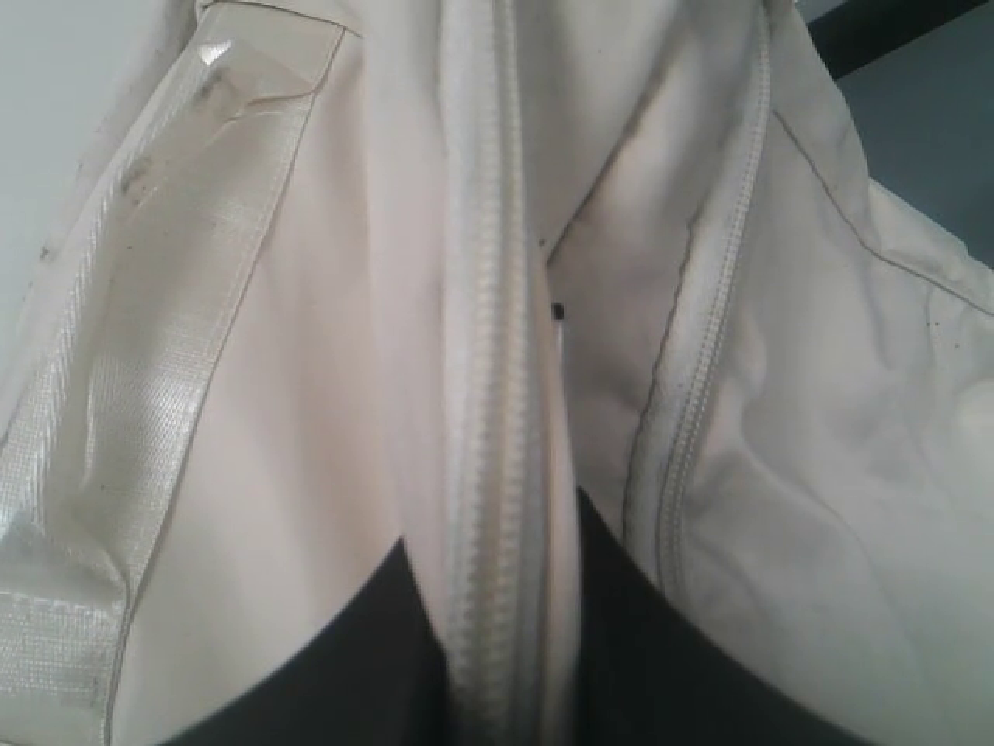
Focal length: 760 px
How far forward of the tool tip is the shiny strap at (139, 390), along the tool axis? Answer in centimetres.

roughly 7.2 cm

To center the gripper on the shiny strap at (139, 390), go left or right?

left

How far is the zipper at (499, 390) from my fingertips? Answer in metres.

roughly 0.038 m

